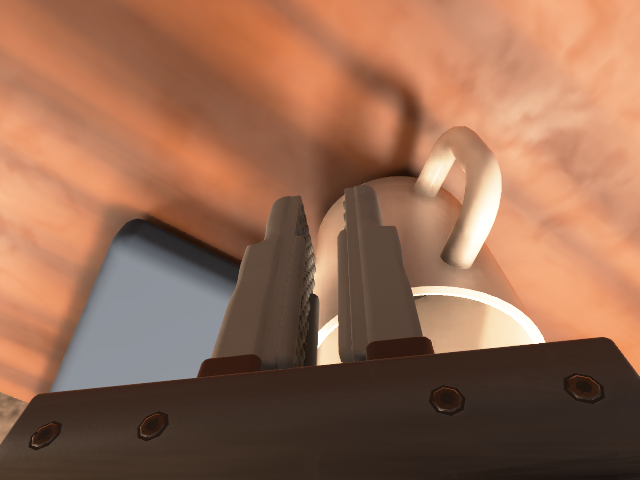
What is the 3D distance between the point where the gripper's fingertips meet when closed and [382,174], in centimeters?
7.4

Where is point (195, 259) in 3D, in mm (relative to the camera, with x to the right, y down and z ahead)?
(-66, 10, 225)

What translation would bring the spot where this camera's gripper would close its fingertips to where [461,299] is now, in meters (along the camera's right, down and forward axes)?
(0.072, 0.037, 0.071)

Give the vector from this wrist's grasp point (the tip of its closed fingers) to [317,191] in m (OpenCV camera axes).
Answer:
(-0.005, -0.020, 0.069)

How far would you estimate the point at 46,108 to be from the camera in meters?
0.203

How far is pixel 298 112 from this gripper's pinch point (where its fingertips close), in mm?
74

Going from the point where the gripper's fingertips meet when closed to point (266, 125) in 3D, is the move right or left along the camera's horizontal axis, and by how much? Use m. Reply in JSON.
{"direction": "left", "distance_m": 0.029}

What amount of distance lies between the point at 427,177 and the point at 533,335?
0.078m

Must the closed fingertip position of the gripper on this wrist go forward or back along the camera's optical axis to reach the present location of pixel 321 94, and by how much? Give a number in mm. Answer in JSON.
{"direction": "forward", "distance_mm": 42}

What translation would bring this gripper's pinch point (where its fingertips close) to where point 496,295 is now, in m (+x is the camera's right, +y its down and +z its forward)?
(0.053, 0.023, -0.017)

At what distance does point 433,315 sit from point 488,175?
11.9cm

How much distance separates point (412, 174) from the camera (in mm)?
215

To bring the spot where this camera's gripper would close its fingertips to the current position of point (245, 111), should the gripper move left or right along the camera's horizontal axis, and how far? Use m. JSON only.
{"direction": "left", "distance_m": 0.039}

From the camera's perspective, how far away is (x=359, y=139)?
20.6cm

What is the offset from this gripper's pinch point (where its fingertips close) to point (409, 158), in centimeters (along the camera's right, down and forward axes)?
(4.1, -3.5, 5.7)

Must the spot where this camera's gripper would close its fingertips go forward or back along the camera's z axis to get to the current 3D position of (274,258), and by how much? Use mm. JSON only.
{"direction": "back", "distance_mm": 40}

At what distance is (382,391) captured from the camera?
0.061 m

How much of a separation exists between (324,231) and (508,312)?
0.316 ft

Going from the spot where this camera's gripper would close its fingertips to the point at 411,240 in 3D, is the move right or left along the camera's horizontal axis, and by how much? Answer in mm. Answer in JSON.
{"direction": "right", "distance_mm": 31}

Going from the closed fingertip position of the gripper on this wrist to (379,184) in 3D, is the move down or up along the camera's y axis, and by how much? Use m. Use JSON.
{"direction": "up", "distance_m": 0.022}
